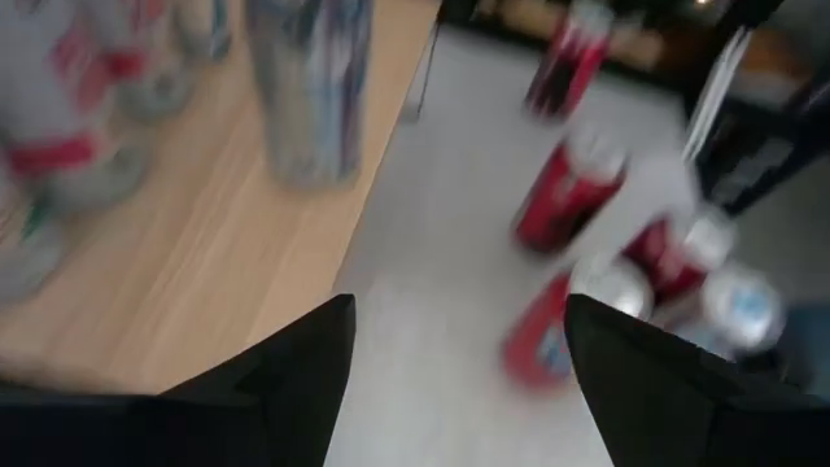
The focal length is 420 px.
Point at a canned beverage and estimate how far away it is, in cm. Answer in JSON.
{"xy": [309, 34], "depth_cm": 17.1}
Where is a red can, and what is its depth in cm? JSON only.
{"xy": [580, 179], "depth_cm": 33.3}
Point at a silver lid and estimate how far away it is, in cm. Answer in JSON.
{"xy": [742, 300], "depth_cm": 26.8}
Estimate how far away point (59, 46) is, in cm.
15.3
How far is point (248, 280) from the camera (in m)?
0.20
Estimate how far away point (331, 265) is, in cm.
21.2
